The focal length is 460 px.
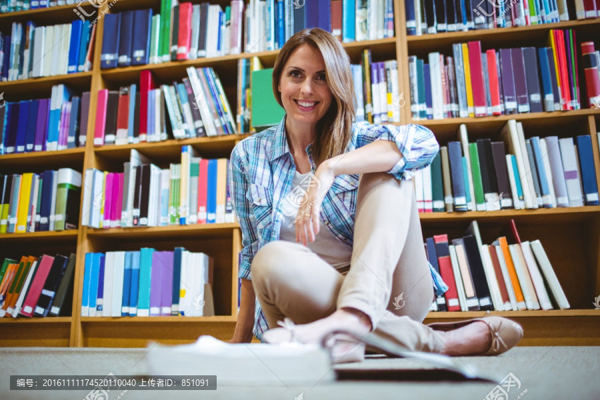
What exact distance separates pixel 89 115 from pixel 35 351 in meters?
1.07

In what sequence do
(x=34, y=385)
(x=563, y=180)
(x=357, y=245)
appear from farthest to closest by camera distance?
(x=563, y=180), (x=357, y=245), (x=34, y=385)

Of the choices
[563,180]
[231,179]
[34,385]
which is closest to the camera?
[34,385]

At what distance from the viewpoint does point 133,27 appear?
209 centimetres

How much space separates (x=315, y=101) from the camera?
1226 millimetres

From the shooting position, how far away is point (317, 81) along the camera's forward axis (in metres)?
1.23

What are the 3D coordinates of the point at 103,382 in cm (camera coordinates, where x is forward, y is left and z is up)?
(62, 27, -25)

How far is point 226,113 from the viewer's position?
1920mm

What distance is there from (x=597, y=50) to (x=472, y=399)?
182 cm

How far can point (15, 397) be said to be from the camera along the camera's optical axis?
0.54 meters

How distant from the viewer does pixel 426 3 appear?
1.83 m

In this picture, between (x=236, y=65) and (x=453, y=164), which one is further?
(x=236, y=65)

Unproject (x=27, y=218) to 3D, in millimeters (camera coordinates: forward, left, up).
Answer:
(2002, 1193, -80)

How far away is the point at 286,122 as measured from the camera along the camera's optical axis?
1.29 m

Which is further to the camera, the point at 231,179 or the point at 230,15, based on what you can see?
the point at 230,15

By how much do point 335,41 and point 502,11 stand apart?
94 centimetres

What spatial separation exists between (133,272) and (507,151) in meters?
1.55

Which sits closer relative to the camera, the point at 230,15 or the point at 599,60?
the point at 599,60

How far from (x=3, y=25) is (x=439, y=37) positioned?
6.97ft

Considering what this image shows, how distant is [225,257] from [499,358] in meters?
1.41

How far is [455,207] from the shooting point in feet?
5.52

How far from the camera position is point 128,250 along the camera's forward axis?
2156mm

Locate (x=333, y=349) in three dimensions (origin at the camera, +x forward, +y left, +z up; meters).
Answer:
(0.67, -0.05, -0.22)
